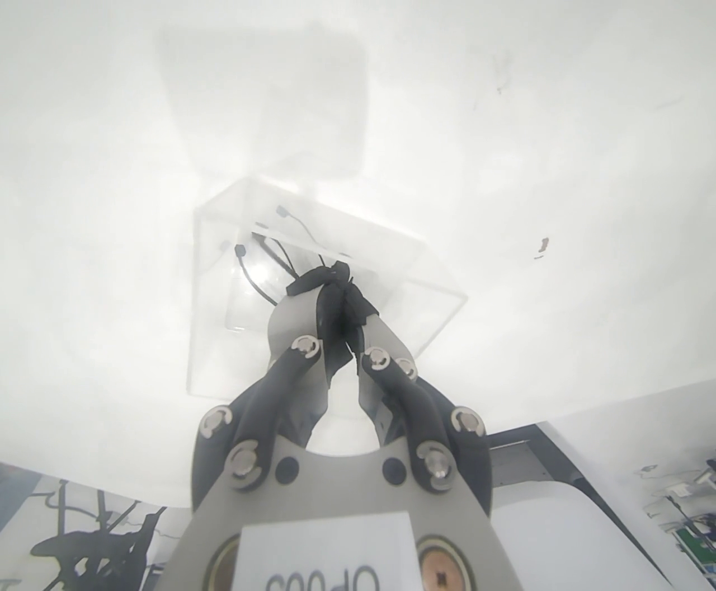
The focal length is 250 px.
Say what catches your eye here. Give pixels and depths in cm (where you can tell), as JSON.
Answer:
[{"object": "white table", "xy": [531, 140], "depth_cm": 10.0}, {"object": "small clear plastic box", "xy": [223, 224]}]

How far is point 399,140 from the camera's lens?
98mm

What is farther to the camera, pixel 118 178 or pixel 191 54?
pixel 118 178

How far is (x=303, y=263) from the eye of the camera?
0.417 ft

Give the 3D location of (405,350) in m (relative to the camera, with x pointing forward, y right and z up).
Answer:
(0.098, 0.024, -0.022)

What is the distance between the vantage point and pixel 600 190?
0.113 meters

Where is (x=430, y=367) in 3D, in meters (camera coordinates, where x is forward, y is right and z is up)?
(0.184, 0.064, -0.055)

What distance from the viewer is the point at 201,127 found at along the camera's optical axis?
93 mm

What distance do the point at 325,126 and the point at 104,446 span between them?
322mm

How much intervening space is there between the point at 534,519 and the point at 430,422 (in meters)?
0.311

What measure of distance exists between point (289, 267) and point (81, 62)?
96 millimetres

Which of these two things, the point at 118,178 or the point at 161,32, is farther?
the point at 118,178

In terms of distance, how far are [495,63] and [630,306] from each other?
16.9 centimetres

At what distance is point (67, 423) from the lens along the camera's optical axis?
20.3cm

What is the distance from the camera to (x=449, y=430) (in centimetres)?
7.3

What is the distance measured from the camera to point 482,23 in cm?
8.0

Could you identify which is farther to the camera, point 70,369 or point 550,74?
point 70,369

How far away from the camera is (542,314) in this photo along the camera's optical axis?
15.7cm
